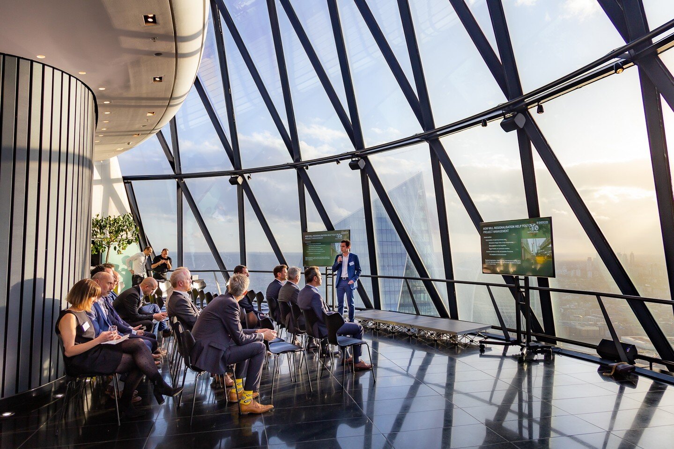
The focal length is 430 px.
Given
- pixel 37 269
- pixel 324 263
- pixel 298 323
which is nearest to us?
pixel 37 269

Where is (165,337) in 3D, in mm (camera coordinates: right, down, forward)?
(-2916, 1923, 7348)

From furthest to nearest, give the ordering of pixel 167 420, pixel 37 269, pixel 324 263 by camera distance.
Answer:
pixel 324 263, pixel 37 269, pixel 167 420

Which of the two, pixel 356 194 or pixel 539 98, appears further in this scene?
pixel 356 194

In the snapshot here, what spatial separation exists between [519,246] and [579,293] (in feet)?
3.18

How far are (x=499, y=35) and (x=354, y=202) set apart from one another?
4705 millimetres

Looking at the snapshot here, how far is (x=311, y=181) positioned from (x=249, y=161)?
190cm

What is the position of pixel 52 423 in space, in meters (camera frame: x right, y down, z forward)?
(-2.36, 1.65, 3.59)

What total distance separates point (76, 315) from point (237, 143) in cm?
810

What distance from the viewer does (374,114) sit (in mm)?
8617

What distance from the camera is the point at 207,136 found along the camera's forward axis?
38.7 ft

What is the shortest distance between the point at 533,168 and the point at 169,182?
1003 centimetres

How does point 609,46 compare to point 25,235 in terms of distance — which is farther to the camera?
point 609,46

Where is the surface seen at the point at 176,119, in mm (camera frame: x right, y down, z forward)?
(-4431, -2894, 11945)

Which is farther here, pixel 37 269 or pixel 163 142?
pixel 163 142

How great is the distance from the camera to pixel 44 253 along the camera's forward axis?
441 centimetres

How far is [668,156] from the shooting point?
4.41m

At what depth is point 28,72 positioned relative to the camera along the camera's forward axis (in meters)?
4.36

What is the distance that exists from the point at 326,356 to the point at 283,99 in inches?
251

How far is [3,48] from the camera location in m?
4.13

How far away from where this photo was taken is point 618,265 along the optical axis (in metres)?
5.18

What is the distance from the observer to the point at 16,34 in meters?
3.88

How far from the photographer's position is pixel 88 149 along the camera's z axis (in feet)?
17.3
